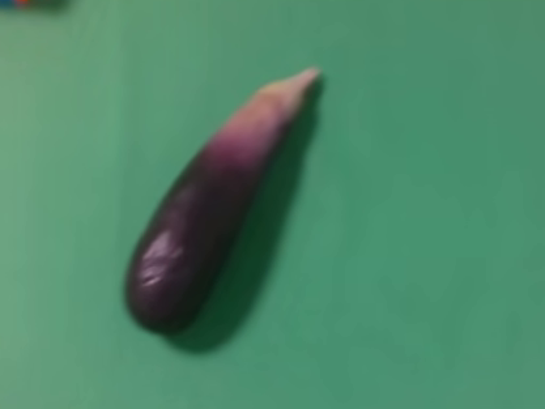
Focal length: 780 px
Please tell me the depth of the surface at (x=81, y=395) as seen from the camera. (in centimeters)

38.5

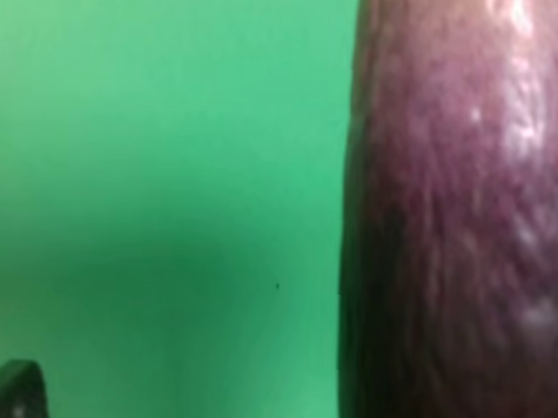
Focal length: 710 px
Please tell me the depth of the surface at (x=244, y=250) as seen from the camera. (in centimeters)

28.8

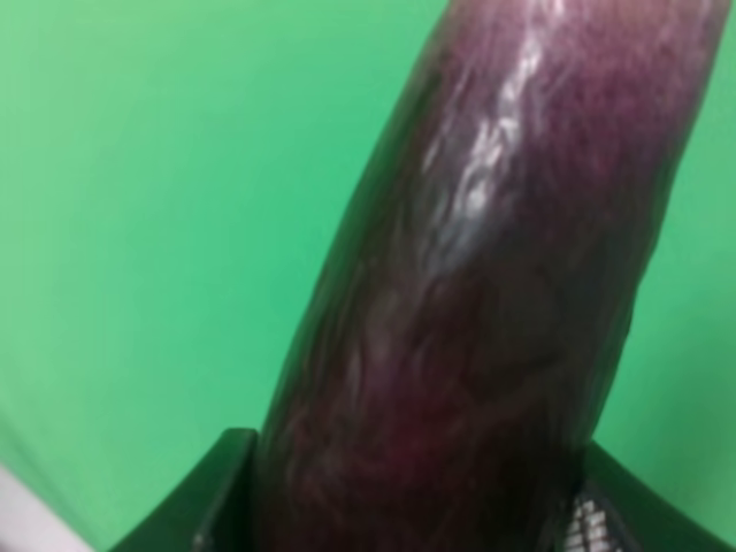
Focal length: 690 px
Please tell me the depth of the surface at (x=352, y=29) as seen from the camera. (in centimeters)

30.6

